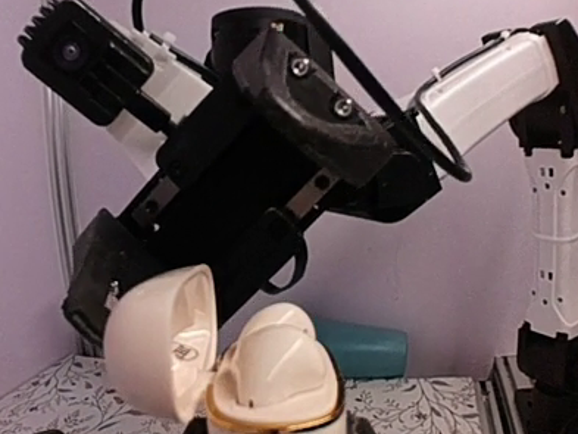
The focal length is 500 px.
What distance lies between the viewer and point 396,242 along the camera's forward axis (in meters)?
0.74

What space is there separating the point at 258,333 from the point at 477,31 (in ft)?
2.30

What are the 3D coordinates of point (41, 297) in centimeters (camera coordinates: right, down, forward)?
(-43.5, 14.8, 80.8)

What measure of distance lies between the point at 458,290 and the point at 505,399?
0.605 ft

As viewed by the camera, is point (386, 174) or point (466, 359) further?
point (466, 359)

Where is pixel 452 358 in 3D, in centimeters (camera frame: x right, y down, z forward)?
(25.9, 22.7, 75.2)

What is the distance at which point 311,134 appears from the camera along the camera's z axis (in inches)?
6.29

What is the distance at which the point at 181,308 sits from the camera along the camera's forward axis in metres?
0.07

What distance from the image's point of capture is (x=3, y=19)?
0.70m

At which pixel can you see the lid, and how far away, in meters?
(162,340), 0.066 meters

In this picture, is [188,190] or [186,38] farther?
[186,38]

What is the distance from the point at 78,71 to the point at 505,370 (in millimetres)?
714

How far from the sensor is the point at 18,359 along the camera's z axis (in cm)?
73.7

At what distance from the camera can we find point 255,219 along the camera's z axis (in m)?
0.20

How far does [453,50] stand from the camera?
669 mm

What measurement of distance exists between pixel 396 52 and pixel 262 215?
1.871 ft

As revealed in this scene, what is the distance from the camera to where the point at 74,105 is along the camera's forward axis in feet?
0.62

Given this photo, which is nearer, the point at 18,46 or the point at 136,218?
the point at 136,218
